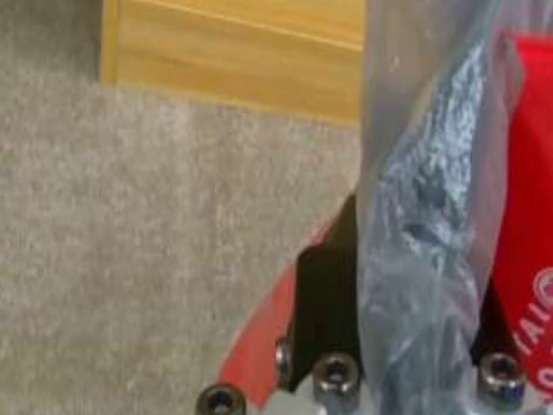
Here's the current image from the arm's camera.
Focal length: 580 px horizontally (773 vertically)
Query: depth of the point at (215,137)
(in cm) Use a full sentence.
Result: The camera sees the point at (215,137) at a depth of 64.7 centimetres.
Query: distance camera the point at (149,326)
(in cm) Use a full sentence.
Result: The depth of the point at (149,326) is 52.2 centimetres.
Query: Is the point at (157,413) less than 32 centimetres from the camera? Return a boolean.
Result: False
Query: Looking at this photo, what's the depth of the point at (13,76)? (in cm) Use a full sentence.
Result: The distance between the lens and the point at (13,76) is 61.3 centimetres.
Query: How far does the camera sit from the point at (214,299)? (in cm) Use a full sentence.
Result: The point at (214,299) sits 55.3 centimetres from the camera.
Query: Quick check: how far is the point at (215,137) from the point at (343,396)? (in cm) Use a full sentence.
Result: As the crow flies, the point at (215,137) to the point at (343,396) is 56.9 centimetres.
